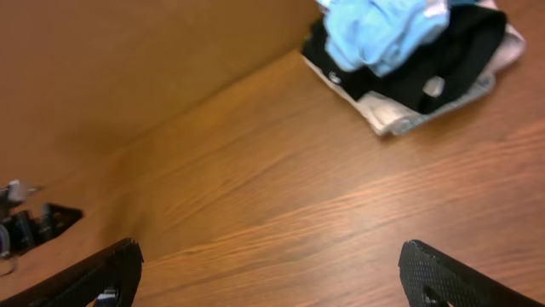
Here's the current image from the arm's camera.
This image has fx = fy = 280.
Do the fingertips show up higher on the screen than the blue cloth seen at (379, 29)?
No.
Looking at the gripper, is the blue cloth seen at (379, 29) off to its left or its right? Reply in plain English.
For alignment with the blue cloth seen at (379, 29), the direction of travel is right.
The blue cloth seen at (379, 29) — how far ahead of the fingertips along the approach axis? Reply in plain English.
The approach-axis offset between the TCP and the blue cloth seen at (379, 29) is 345 mm.
